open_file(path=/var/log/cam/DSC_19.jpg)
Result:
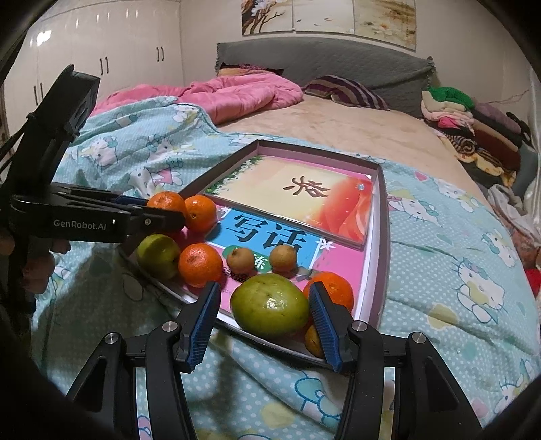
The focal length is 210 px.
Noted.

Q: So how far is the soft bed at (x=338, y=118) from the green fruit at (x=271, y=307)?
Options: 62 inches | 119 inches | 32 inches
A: 32 inches
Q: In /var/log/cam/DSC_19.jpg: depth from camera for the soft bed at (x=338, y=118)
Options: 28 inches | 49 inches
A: 28 inches
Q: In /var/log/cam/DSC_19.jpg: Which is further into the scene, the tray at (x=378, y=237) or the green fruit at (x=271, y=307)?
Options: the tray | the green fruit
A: the tray
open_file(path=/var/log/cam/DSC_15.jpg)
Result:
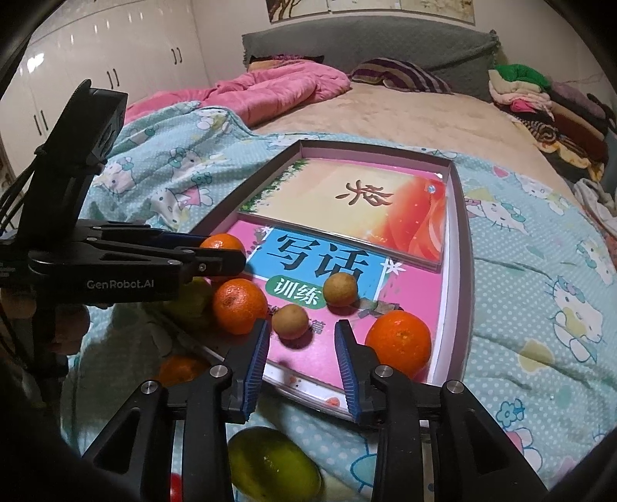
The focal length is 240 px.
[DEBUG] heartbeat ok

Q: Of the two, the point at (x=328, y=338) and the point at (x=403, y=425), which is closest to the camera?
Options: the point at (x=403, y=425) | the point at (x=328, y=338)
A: the point at (x=403, y=425)
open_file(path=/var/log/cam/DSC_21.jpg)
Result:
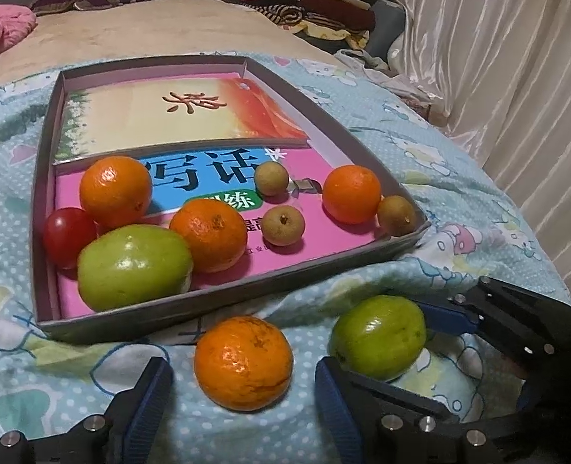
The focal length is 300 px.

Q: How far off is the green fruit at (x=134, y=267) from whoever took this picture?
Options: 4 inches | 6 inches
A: 4 inches
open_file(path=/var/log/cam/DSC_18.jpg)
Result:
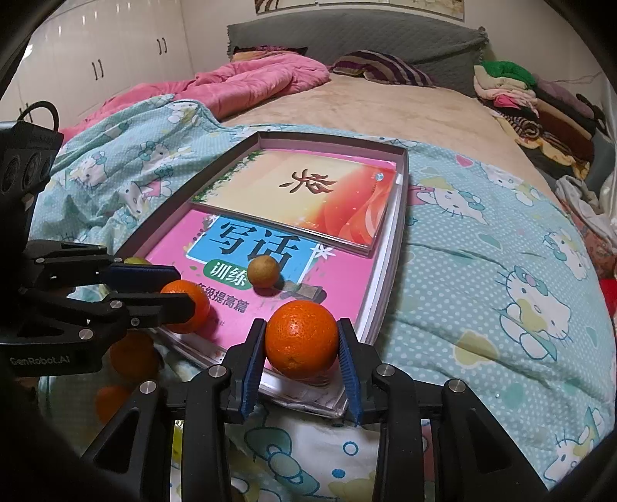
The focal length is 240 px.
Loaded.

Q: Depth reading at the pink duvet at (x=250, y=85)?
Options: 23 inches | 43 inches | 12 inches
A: 23 inches
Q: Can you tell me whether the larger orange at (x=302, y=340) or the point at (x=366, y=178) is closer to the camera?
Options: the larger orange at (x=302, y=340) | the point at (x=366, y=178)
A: the larger orange at (x=302, y=340)
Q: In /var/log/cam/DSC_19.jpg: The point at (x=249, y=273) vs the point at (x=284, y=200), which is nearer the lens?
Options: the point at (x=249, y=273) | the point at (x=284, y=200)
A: the point at (x=249, y=273)
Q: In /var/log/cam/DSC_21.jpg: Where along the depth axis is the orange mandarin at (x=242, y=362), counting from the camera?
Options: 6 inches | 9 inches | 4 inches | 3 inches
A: 4 inches
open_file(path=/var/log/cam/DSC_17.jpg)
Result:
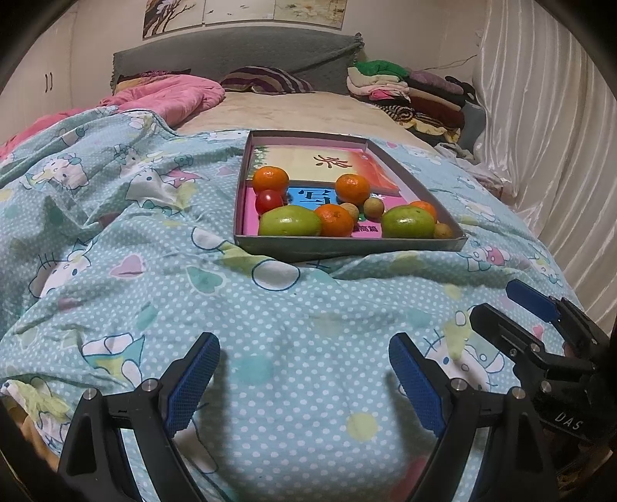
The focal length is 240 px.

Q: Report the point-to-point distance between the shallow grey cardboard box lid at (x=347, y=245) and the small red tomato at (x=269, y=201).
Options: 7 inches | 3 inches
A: 3 inches
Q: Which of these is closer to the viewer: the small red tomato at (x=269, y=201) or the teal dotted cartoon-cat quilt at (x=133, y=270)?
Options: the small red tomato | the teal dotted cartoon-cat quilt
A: the teal dotted cartoon-cat quilt
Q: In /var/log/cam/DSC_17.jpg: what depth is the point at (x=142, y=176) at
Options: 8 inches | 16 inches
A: 8 inches
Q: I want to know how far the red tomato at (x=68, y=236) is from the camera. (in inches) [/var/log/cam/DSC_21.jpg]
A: 4 inches
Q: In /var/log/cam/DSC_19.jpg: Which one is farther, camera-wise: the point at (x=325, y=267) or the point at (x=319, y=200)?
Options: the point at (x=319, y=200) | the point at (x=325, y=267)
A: the point at (x=319, y=200)
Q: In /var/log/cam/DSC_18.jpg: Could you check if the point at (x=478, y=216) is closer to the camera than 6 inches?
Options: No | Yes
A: No
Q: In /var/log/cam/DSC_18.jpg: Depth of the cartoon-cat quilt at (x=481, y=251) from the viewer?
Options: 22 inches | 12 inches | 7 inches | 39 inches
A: 7 inches
